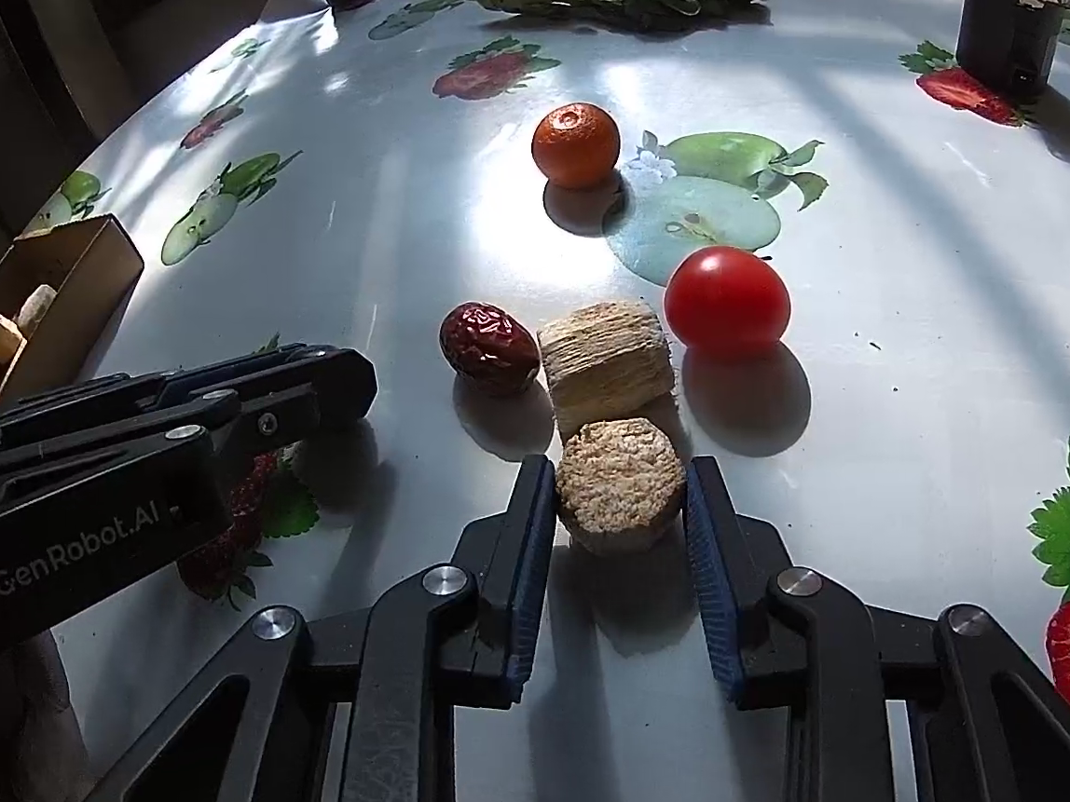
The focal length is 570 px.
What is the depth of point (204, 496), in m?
0.069
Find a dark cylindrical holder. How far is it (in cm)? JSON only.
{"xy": [1012, 13], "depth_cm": 20.4}
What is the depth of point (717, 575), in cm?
8.4
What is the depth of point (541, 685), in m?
0.107
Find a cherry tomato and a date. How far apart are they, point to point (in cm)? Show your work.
Cherry tomato: at (727, 304), depth ≈ 14.0 cm
Date: at (484, 341), depth ≈ 15.0 cm
Difference in the image plane ≈ 6.3 cm
Depth difference = 15.0 - 14.0 = 1.0 cm
Total distance = √(difference in the image plane² + depth difference²) = √(6.3² + 1.0²) = 6.4 cm
